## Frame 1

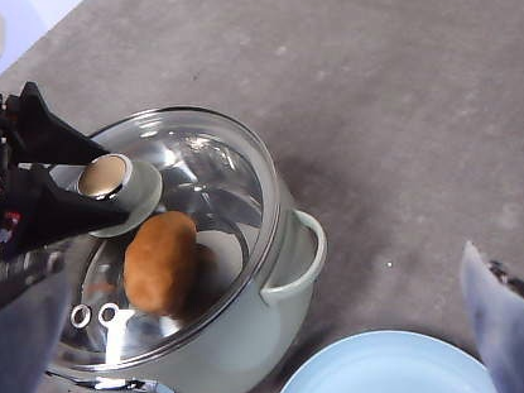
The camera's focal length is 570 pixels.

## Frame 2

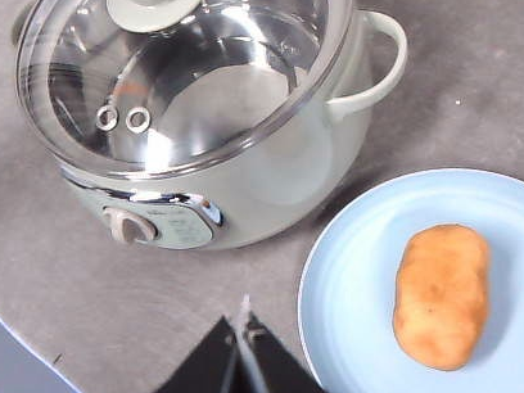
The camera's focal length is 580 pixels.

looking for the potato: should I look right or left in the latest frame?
right
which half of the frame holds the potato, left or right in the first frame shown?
left
